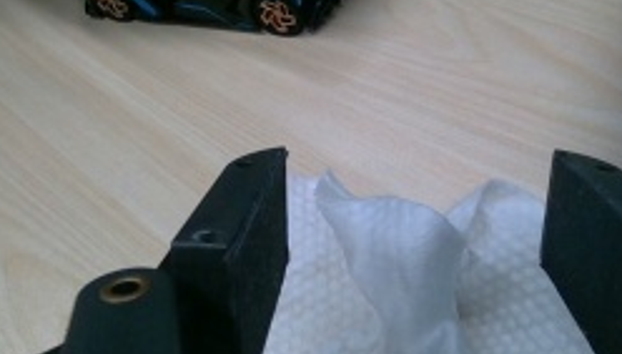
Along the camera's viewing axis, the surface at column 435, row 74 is 21 cm out.
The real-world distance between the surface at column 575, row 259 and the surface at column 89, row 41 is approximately 25 cm.
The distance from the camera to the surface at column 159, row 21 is 26 cm.
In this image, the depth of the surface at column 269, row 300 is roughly 9 cm.
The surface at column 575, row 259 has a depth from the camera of 9 cm.
